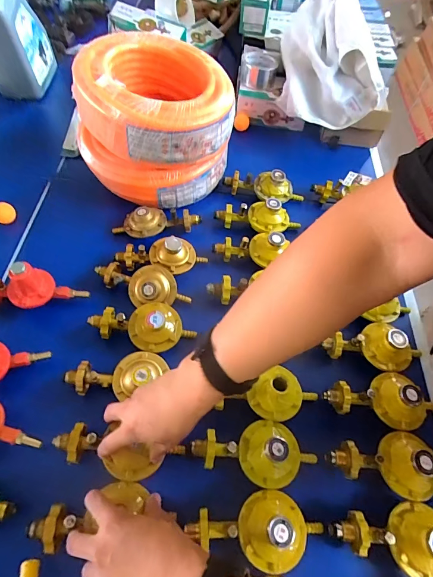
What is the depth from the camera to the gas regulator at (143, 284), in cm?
59.5
